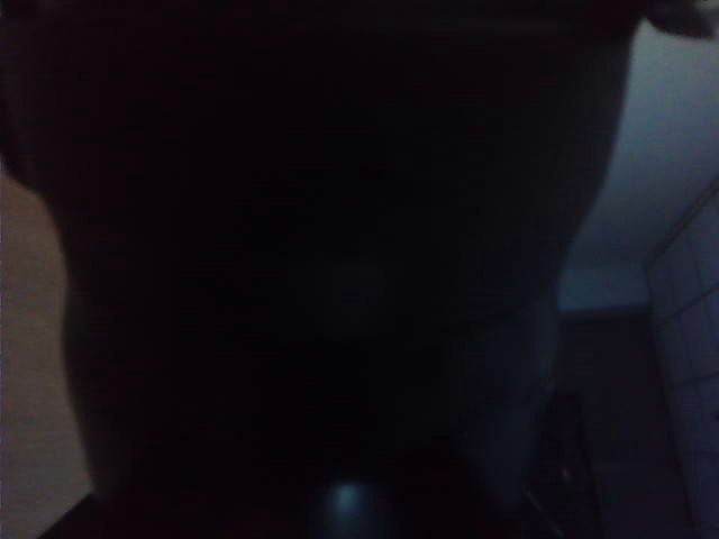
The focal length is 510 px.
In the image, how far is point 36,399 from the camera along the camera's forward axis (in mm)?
328

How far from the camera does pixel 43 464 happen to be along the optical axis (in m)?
0.325
